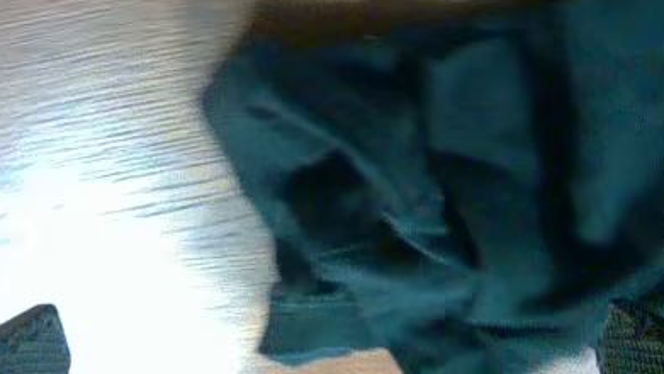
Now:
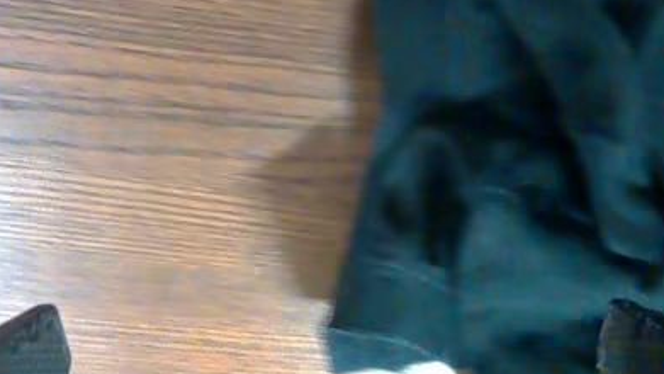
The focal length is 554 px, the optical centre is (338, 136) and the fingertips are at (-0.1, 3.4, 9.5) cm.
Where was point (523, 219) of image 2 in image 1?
[377, 255]
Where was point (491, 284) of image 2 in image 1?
[377, 298]
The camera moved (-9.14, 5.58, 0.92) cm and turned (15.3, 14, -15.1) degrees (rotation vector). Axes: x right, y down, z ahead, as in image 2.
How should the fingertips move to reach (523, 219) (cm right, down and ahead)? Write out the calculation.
In image 1: (377, 255)
Lens distortion: small
With the camera's turn undone = (377, 255) rotated by (-15.3, -14, 15.1) degrees = (180, 415)
Disparity in x = 180 - 523 = -343 px
Pixels from centre = 180 - 338 = -158 px
Depth = (focal length · move right - pixels from centre · move ahead) / disparity = (554 · (-9.14) - (-158) · 0.92) / (-343) = (-5063.56 - (-145.36)) / (-343) = -4918.2 / (-343) = 14.3 cm
Right of the camera = (x - centre x) · depth / focal length = (523 - 338) · 14.3 / 554 = 4.8 cm
Down from the camera = (y - centre y) · depth / focal length = (219 - 136) · 14.3 / 554 = 2.1 cm
Offset = (right, down, depth) - fingertips = (4.8, 2.1, 14.3) - (-0.1, 3.4, 9.5) = (4.9, -1.3, 4.8) cm
If I closed now, would that point be between the fingertips? no
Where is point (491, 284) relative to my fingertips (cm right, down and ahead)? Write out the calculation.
In image 1: (377, 298)
Lens distortion: small
With the camera's turn undone = (377, 298) rotated by (-15.3, -14, 15.1) degrees = (165, 468)
Disparity in x = 165 - 491 = -326 px
Pixels from centre = 165 - 338 = -173 px
Depth = (focal length · move right - pixels from centre · move ahead) / disparity = (554 · (-9.14) - (-173) · 0.92) / (-326) = (-5063.56 - (-159.16)) / (-326) = -4904.4 / (-326) = 15.0 cm
Right of the camera = (x - centre x) · depth / focal length = (491 - 338) · 15.0 / 554 = 4.1 cm
Down from the camera = (y - centre y) · depth / focal length = (284 - 136) · 15.0 / 554 = 4.0 cm
Offset = (right, down, depth) - fingertips = (4.1, 4.0, 15.0) - (-0.1, 3.4, 9.5) = (4.2, 0.6, 5.5) cm
If I closed now, would that point be between the fingertips? no
